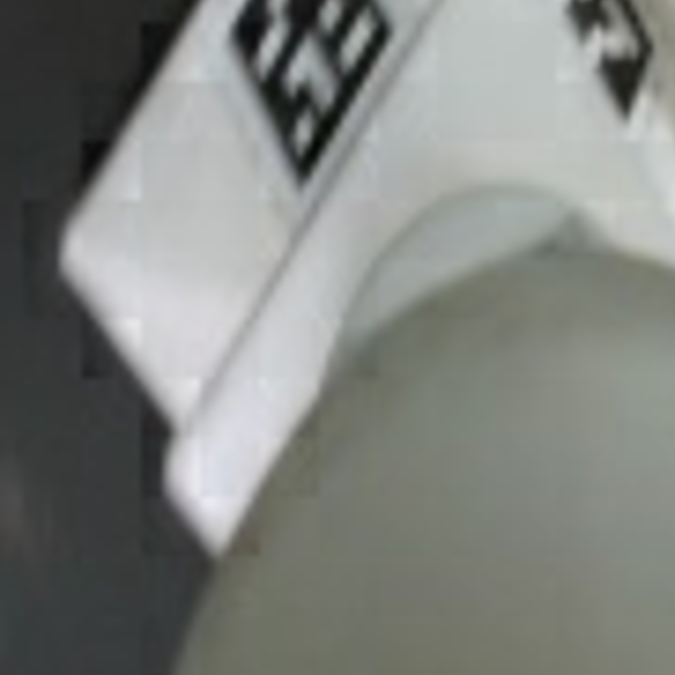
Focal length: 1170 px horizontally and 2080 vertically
Question: From where this photo was taken, how far away is point x=330, y=70? In centimetres, please. Answer in a sentence.
Answer: Relative to the camera, point x=330, y=70 sits at a depth of 17.8 cm.

Question: Less than 5.5 cm between the lens and point x=611, y=396?
Answer: No.

Question: Please report the distance between the lens and point x=330, y=114. In centimetres, please. Answer in a sentence.
Answer: The z-distance from the camera to point x=330, y=114 is 17.8 cm.

Question: What's the depth to point x=137, y=537? In centimetres, please. Answer in a sentence.
Answer: The picture puts point x=137, y=537 at a depth of 21.2 cm.

Question: How far from the camera would you say point x=196, y=226 is? In centimetres, please. Answer in a sentence.
Answer: In camera coordinates, point x=196, y=226 has a depth of 18.9 cm.

Question: Which of point x=226, y=92 and point x=485, y=152 is at the front, depth-wise? Answer in a sentence.
Answer: Comparing point x=226, y=92 and point x=485, y=152, the smaller distance from the camera belongs to point x=485, y=152.

Question: For the log: distance between point x=485, y=152 and point x=330, y=70? In centimetres, please. Answer in a sentence.
Answer: Point x=485, y=152 and point x=330, y=70 are 4.7 cm apart.

